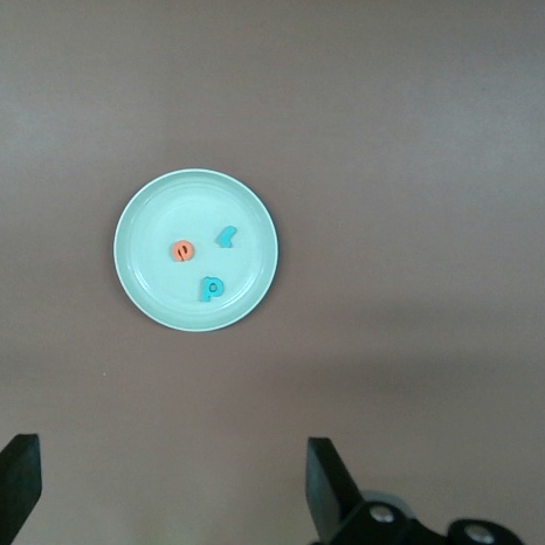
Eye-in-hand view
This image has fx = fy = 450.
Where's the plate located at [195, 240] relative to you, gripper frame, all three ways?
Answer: Right 0 millimeters, then up 65 millimeters, then forward 413 millimeters
